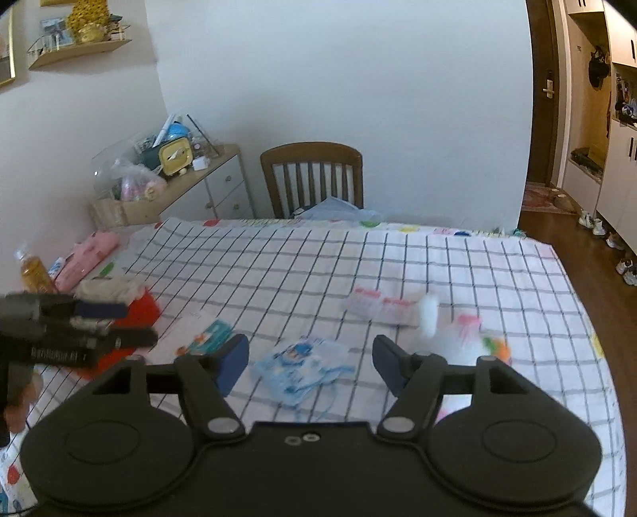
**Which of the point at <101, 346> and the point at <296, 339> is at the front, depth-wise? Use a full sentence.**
Of the point at <296, 339> and the point at <101, 346>, the one nearer the lens is the point at <101, 346>.

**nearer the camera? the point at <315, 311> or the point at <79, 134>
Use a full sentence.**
Of the point at <315, 311> and the point at <79, 134>, the shallower in depth is the point at <315, 311>.

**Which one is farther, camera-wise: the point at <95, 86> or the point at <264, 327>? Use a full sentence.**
As for the point at <95, 86> and the point at <264, 327>, the farther away is the point at <95, 86>.

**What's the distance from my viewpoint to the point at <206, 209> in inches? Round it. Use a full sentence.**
The estimated depth of the point at <206, 209> from the camera is 41 inches.

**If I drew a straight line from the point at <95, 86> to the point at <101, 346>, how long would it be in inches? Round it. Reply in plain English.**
Straight-line distance, the point at <95, 86> to the point at <101, 346>: 46 inches.

